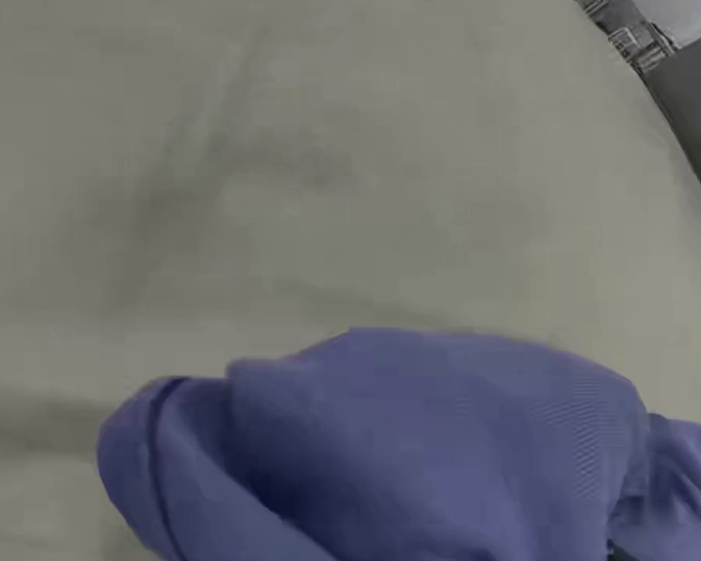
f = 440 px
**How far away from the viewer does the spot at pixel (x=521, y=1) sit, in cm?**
58.1

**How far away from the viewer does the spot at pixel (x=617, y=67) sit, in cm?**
91.7

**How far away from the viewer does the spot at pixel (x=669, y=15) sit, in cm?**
559.7

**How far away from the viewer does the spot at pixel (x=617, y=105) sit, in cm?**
65.2

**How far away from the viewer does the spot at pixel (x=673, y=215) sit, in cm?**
54.8

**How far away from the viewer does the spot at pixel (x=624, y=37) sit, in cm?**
467.8

